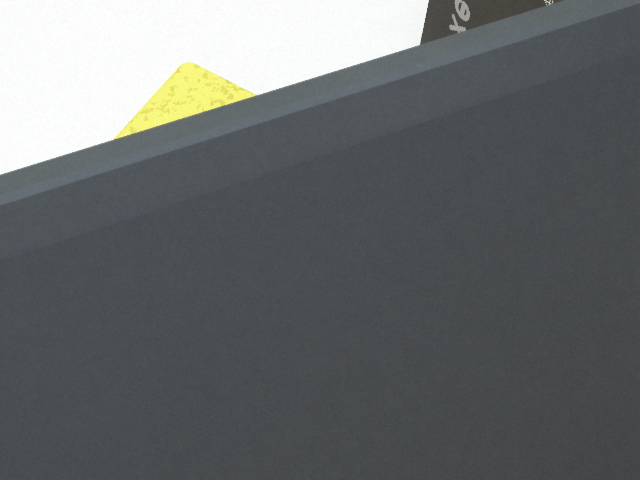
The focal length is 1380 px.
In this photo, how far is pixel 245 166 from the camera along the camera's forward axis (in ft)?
0.641

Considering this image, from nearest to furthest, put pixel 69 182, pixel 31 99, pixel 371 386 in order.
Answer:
pixel 69 182
pixel 371 386
pixel 31 99

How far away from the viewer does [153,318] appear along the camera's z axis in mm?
199

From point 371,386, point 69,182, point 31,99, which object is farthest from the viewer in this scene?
point 31,99

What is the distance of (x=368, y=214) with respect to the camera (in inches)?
8.16

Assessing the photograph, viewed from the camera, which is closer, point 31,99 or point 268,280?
point 268,280

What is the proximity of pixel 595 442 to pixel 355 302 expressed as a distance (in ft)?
0.210

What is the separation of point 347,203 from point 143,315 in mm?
34

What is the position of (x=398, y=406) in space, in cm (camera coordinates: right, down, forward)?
(1.3, 2.7, 22.6)

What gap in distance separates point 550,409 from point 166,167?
9.0cm

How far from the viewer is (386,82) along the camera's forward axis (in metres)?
0.200

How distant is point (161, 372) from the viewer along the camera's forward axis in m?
0.203

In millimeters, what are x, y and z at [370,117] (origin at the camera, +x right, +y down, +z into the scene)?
(7, -18, 201)

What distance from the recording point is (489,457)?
240 millimetres

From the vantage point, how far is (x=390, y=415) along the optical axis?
0.742 feet

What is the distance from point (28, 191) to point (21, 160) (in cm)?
26.1

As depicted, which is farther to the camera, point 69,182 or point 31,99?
point 31,99

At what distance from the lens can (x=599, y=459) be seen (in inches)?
9.95

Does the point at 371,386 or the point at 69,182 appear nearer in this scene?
the point at 69,182

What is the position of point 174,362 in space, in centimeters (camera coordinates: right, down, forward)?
(-2.2, 1.8, 20.4)

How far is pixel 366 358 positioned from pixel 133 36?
0.909ft

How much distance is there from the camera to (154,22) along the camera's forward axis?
18.74 inches

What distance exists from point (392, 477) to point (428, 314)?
3.1 cm
